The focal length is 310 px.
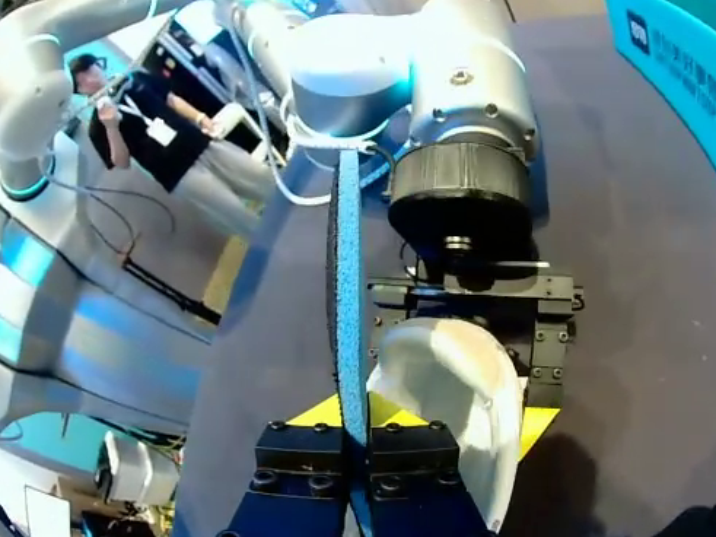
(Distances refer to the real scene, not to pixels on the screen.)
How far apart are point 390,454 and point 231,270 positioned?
2.245m

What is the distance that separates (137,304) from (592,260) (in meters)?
0.813

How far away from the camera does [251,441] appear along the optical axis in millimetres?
275

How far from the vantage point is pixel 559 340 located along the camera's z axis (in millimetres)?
139

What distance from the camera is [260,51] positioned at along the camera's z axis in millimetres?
315

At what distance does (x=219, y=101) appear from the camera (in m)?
2.121

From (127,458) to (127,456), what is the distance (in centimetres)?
2.8

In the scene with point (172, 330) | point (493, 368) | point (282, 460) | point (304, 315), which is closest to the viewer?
point (282, 460)

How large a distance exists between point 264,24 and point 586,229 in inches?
17.30

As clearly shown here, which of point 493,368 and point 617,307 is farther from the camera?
point 617,307

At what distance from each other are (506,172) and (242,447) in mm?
341

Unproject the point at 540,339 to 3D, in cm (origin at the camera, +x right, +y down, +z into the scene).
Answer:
(9.9, 3.8, 14.3)

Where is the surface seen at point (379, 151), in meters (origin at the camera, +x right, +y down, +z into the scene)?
(0.018, -0.098, 0.243)

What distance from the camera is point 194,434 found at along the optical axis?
329 millimetres

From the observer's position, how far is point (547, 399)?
0.423ft

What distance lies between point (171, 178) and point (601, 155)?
1528 mm

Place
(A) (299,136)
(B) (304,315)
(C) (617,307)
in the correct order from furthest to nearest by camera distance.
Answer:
1. (B) (304,315)
2. (A) (299,136)
3. (C) (617,307)

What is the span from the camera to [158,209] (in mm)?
1781

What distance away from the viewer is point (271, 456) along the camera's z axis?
2.83 inches

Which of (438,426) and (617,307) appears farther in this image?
(617,307)

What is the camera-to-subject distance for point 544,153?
258 millimetres

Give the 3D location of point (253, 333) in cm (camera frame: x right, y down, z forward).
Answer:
(-13.1, 8.0, 36.2)

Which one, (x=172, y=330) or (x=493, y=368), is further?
(x=172, y=330)
